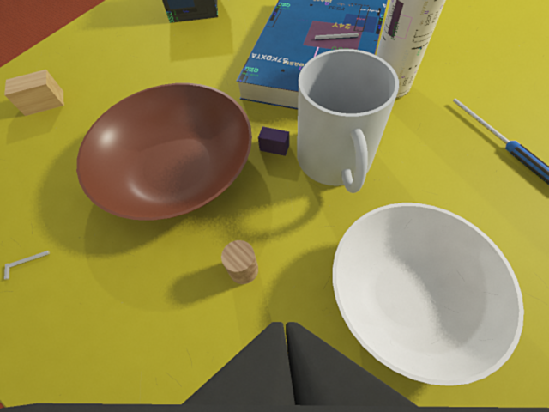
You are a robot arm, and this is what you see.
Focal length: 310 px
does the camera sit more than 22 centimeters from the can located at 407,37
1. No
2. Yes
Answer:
2. Yes
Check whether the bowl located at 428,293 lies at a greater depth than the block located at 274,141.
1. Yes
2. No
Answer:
2. No
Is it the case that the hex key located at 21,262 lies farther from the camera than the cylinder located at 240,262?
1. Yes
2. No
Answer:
1. Yes
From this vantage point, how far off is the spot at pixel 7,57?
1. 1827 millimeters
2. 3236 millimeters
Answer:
1. 1827 millimeters
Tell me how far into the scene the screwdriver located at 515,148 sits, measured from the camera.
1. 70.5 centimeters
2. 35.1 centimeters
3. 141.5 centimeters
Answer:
2. 35.1 centimeters
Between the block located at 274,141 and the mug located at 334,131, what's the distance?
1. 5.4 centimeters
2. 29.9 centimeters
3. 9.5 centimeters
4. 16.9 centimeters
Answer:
3. 9.5 centimeters
